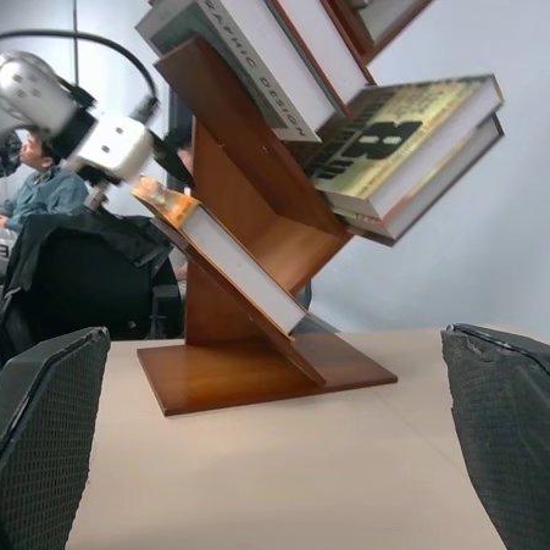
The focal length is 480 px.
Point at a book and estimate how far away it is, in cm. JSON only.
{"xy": [200, 231], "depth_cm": 43.3}
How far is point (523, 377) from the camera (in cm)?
7.3
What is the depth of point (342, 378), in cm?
56.7
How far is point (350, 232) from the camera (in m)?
0.49
